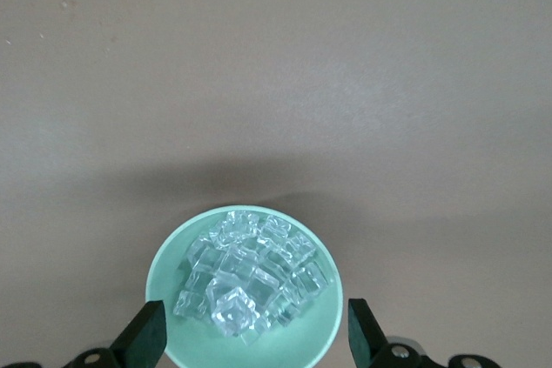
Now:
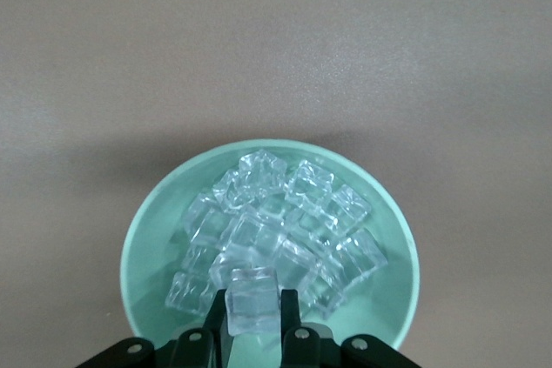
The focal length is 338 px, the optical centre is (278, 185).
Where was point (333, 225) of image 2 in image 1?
[290, 259]
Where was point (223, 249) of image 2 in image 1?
[215, 274]
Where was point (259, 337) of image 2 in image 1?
[243, 338]
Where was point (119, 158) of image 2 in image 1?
[144, 208]
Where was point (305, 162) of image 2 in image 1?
[271, 216]
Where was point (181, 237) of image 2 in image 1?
[186, 265]
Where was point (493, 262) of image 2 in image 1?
[412, 287]
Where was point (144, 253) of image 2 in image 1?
[161, 276]
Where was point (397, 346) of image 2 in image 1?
[329, 343]
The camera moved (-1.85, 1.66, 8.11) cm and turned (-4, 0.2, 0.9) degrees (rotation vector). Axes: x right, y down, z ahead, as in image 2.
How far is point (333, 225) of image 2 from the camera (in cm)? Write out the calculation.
Same point in image 1: (290, 259)
Lens distortion: small
Corrected for the turn = (290, 259) rotated by (4, -0.2, -0.9) degrees = (290, 234)
Disparity in x = 290 − 333 = -43 px
Pixels from centre = 290 − 278 = 12 px
Depth = (focal length × move right − pixels from centre × move ahead) / disparity = (338 × (-1.85) − 12 × 8.11) / (-43) = (-625.3 − 97.32) / (-43) = -722.62 / (-43) = 16.8 cm
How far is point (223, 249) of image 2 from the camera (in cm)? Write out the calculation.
Same point in image 1: (215, 274)
Lens distortion: small
Corrected for the turn = (215, 274) rotated by (4, -0.2, -0.9) degrees = (216, 250)
Disparity in x = 216 − 223 = -7 px, too small to triangulate
Depth ≈ 17.4 cm
